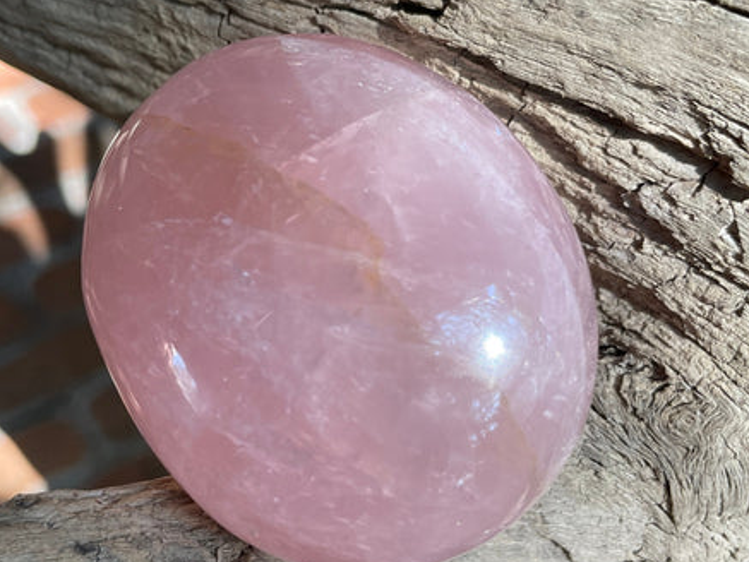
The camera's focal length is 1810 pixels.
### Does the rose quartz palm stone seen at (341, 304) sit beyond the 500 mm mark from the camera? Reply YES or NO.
NO

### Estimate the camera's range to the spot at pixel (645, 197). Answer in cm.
23

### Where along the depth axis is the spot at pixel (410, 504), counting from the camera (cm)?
22

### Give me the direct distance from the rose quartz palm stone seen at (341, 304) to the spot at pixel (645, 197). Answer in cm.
5

